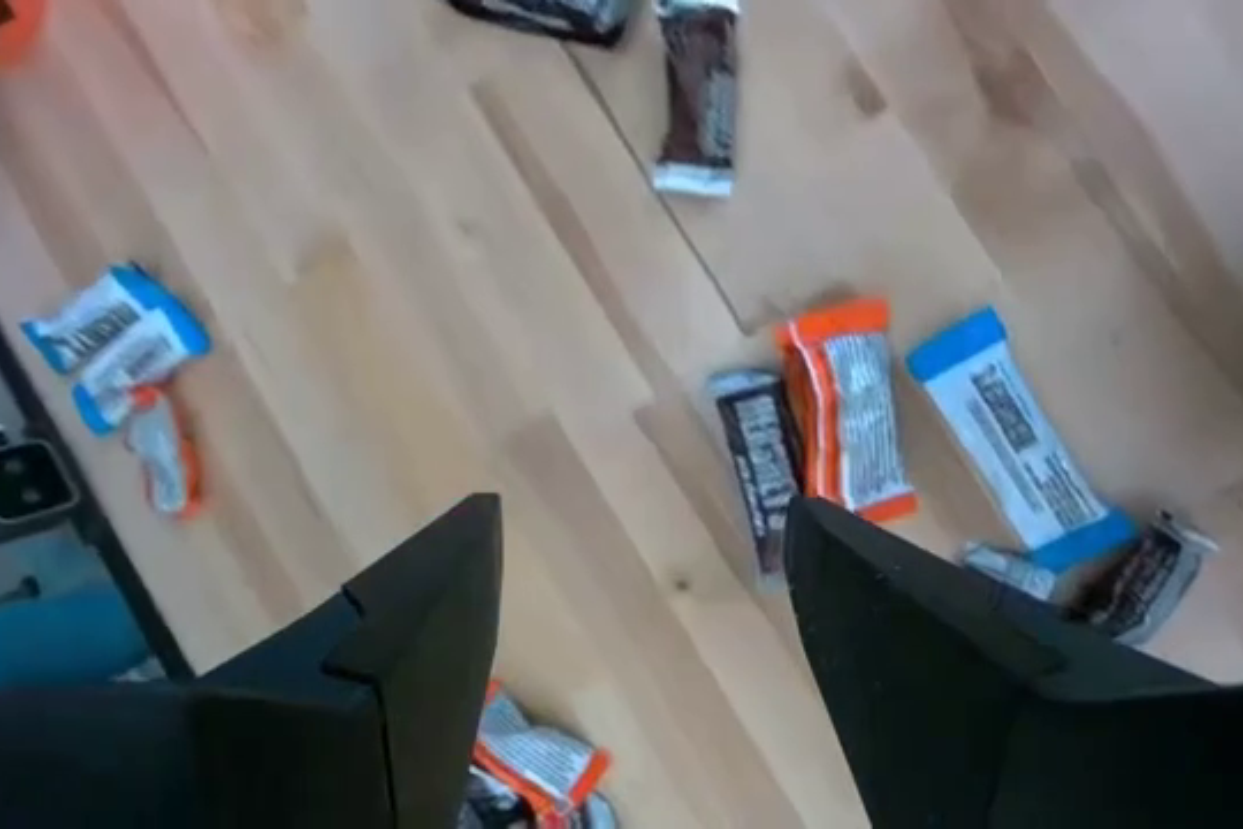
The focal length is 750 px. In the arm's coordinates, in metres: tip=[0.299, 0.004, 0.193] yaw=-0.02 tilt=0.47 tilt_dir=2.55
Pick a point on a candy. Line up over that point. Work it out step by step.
Candy: pixel (850, 427)
Going straight down, the gripper lands at: (816, 411)
Offset right in the image ~ 0.011 m
Offset up in the image ~ -0.006 m
Image right, in the arm's axes = (cos(yaw), sin(yaw)) = (cos(-0.02), sin(-0.02)) = (1.000, -0.020)
Image up, in the arm's axes = (-sin(yaw), cos(yaw)) = (0.020, 1.000)
Move = offset right * image right + offset up * image up = 0.011 * (1.000, -0.020) + (-0.006) * (0.020, 1.000) = (0.011, -0.006) m
Goal = tip + move = (0.299, 0.004) + (0.011, -0.006) = (0.310, -0.002) m
Length of the move = sqrt(0.011**2 + (-0.006)**2) = 0.013 m
Lined up already (within 0.02 m)? 0.013 < 0.02, so yes
